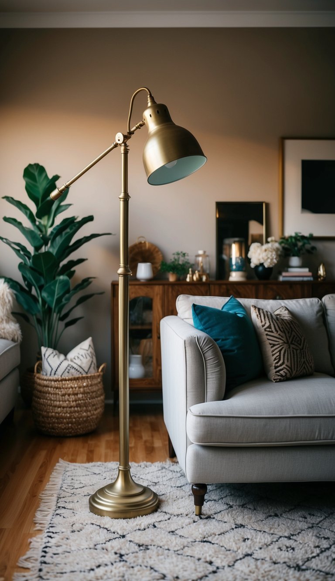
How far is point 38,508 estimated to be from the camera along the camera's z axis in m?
2.11

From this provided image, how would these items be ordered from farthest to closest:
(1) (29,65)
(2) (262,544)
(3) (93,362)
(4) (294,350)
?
(1) (29,65) → (3) (93,362) → (4) (294,350) → (2) (262,544)

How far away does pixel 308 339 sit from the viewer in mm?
2666

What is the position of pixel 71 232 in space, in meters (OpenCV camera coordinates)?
(-0.63, -0.38, 3.41)

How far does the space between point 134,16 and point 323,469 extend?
3.40 m

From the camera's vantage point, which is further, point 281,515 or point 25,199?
point 25,199

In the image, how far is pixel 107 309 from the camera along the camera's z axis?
3.94 meters

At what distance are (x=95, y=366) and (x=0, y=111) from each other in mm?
2071

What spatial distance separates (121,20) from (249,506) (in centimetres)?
344

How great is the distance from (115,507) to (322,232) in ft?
9.13

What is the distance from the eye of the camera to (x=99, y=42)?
3893mm

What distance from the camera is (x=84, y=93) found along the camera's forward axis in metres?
3.90

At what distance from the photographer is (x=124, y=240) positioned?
79.3 inches

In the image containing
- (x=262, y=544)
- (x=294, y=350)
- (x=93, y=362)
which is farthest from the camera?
(x=93, y=362)

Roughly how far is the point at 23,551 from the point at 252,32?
3.75 m

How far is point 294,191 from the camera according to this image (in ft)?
13.2

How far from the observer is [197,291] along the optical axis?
3.63 metres

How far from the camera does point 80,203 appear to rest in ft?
12.9

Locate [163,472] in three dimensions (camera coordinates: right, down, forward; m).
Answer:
(-0.02, 0.87, 2.48)

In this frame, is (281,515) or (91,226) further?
(91,226)

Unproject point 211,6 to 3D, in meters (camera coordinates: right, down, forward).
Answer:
(0.32, -2.07, 3.78)

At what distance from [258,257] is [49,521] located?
2345 mm
